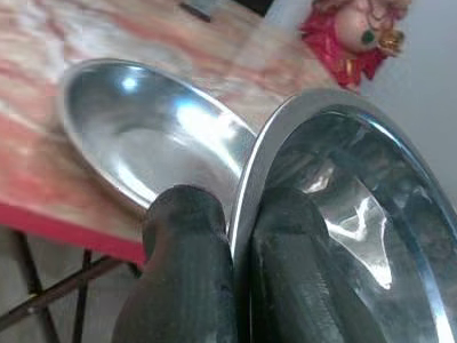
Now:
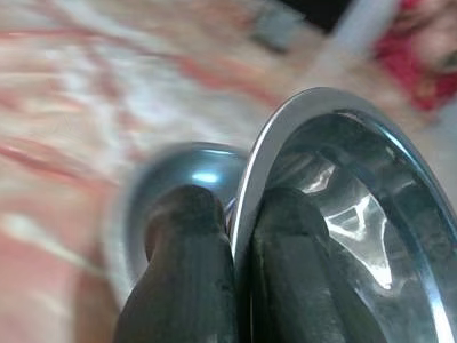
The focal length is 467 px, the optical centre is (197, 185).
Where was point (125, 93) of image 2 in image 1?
[68, 33]
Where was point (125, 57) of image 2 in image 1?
[68, 9]
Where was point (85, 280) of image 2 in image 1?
[41, 138]
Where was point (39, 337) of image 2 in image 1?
[11, 162]
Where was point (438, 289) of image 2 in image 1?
moved
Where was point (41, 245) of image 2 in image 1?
[9, 115]
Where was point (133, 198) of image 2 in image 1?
[74, 84]
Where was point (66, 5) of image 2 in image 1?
out of view
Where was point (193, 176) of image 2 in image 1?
[121, 83]
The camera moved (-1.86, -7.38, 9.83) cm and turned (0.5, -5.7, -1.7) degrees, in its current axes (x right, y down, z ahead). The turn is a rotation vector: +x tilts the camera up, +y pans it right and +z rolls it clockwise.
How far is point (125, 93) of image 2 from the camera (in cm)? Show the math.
Same point in image 1: (68, 33)
Lens distortion: small
Without the rotation = (68, 33) rotated by (-0.5, 5.7, 1.7) degrees = (121, 38)
Parallax in y = 38 - 93 = -55 px
Pixels from centre = 38 - 185 = -147 px
Depth = (focal length * move down - pixels from centre * move ahead) / parallax = (467 * (-7.38) - (-147) * 9.83) / (-55) = (-3446.46 - (-1445.01)) / (-55) = -2001.45 / (-55) = 36.4 cm
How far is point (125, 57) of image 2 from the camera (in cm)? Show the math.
Same point in image 1: (68, 9)
Lens distortion: small
Without the rotation = (68, 9) rotated by (-0.5, 5.7, 1.7) degrees = (122, 14)
Parallax in y = 14 - 57 = -43 px
Pixels from centre = 14 - 185 = -171 px
Depth = (focal length * move down - pixels from centre * move ahead) / parallax = (467 * (-7.38) - (-171) * 9.83) / (-43) = (-3446.46 - (-1680.93)) / (-43) = -1765.53 / (-43) = 41.1 cm
